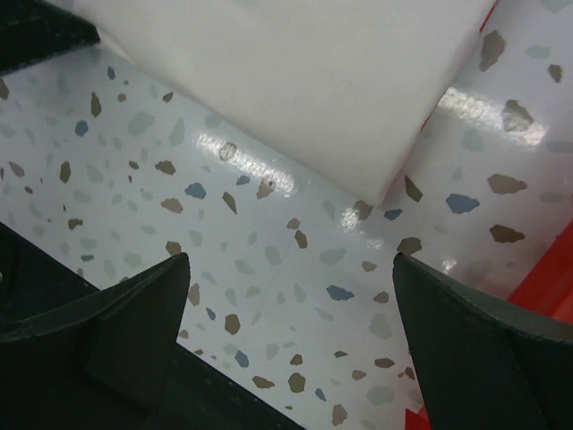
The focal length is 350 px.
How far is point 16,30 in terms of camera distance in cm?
22.6

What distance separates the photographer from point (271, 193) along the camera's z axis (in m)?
0.257

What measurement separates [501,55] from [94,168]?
0.313 m

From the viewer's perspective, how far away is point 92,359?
7.8cm

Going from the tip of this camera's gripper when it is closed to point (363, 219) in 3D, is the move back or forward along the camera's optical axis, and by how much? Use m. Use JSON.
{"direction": "forward", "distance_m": 0.090}

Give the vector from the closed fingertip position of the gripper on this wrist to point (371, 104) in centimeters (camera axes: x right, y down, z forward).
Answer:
(4.7, -8.6, 5.6)

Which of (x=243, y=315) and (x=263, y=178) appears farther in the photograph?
(x=243, y=315)

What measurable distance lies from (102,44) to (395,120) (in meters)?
0.227

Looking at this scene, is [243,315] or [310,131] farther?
[243,315]

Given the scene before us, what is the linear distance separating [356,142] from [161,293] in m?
0.144

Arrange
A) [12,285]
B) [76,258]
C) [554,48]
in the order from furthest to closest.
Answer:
1. [12,285]
2. [76,258]
3. [554,48]

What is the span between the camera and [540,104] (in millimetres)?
195

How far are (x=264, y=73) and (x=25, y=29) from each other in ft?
0.530

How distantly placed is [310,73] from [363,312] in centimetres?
16.5

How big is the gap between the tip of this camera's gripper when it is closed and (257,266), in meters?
0.127

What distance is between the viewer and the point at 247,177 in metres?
0.260

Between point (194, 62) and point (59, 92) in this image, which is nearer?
point (194, 62)

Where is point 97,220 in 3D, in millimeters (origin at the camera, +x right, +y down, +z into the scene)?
(-177, 0, 314)

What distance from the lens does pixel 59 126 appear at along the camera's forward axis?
30.5 centimetres

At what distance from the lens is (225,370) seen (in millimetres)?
303

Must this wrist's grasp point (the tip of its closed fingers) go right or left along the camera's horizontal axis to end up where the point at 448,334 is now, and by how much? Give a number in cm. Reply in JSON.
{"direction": "right", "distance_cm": 4.4}

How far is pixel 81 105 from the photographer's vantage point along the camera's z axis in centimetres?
29.3

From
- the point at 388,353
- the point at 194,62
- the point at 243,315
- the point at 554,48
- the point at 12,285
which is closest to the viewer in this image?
the point at 554,48

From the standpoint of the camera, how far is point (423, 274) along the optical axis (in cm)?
11.6

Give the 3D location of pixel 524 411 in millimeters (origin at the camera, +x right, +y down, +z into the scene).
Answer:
(45, 37, 68)

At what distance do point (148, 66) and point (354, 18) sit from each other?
14.6 centimetres

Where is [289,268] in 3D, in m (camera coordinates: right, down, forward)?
(-0.003, 0.036, 0.264)
